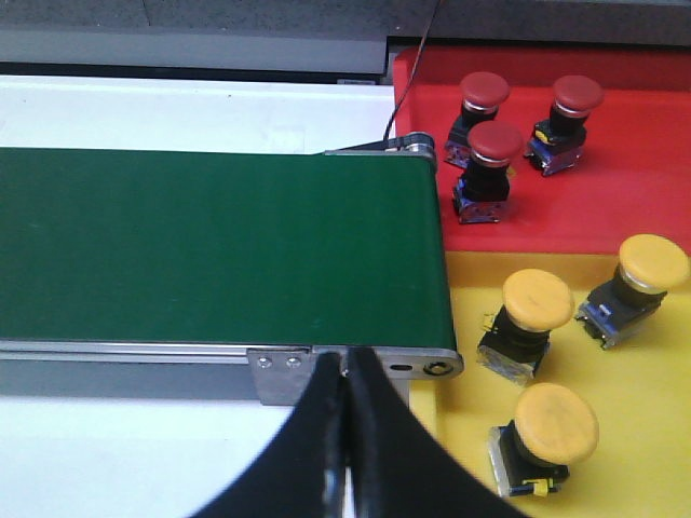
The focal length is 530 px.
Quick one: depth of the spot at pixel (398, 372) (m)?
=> roughly 0.290m
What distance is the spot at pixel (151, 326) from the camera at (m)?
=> roughly 0.286m
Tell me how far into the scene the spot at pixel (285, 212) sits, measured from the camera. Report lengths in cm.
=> roughly 33.9cm
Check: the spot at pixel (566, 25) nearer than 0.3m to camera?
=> no
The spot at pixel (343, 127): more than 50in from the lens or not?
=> no
